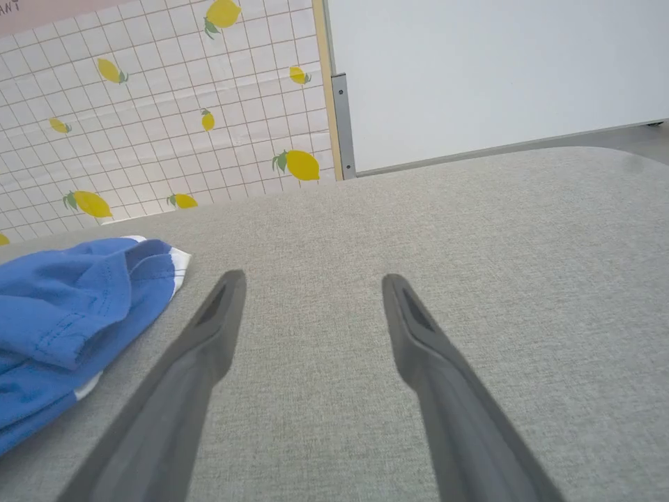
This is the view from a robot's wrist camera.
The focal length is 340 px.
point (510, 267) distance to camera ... 24.7 centimetres
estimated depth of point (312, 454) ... 15.7 centimetres
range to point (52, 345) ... 16.3 centimetres
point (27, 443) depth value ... 16.8 centimetres
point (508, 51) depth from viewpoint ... 96.7 centimetres
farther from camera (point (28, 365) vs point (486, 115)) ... Point (486, 115)
